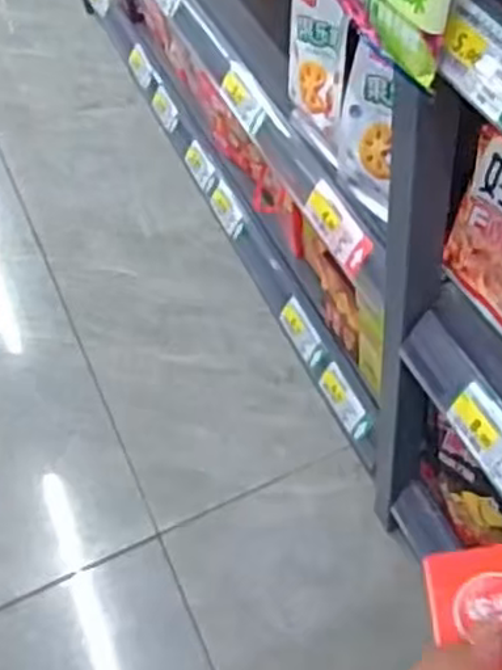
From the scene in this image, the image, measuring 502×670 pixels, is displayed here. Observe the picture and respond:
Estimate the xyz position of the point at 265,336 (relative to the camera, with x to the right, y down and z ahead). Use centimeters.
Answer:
(1.9, 0.1, 108.8)

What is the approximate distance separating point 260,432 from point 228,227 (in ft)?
0.857

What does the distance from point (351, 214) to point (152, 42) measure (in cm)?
73.3

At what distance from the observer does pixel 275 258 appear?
101.8 centimetres

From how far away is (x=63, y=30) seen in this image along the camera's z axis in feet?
5.368

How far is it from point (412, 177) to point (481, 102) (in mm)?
119

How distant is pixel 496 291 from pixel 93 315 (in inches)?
26.11

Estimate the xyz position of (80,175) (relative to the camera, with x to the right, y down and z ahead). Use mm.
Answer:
(-262, -247, 1326)

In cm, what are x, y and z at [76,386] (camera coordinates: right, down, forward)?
(-21.6, 6.3, 107.5)

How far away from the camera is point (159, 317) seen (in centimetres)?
112.6

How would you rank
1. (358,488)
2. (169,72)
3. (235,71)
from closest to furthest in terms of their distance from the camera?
(235,71) < (358,488) < (169,72)

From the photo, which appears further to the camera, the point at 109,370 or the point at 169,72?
the point at 169,72

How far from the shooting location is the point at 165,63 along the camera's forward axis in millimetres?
1251

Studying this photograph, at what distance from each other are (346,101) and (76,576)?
0.563m

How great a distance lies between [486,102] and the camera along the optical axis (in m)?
0.409

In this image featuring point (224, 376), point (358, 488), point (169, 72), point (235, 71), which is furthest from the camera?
point (169, 72)

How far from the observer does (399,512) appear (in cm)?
84.5

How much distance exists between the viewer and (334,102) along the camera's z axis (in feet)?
2.248

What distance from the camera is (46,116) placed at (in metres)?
1.443

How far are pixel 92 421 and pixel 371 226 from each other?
48.9cm

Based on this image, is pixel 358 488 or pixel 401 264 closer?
pixel 401 264

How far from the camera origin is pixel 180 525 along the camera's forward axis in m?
0.933

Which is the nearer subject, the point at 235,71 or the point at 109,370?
the point at 235,71
